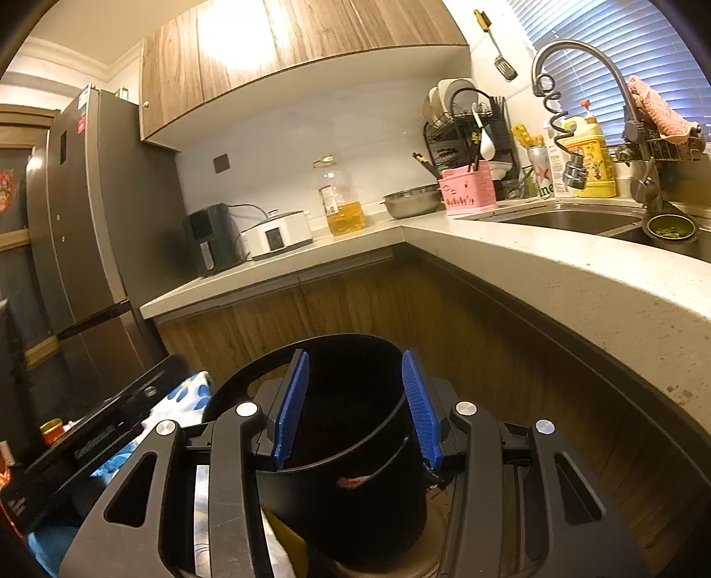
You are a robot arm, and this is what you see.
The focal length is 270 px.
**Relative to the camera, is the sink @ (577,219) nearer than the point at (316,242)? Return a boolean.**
true

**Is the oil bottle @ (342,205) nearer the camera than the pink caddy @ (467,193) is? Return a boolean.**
false

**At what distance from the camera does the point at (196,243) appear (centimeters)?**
I'd estimate 105.0 cm.

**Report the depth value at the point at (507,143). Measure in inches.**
Depth: 33.1 in.

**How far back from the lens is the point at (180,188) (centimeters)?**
Looks like 120.6 cm.

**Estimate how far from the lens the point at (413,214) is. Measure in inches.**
Its depth is about 42.6 in.

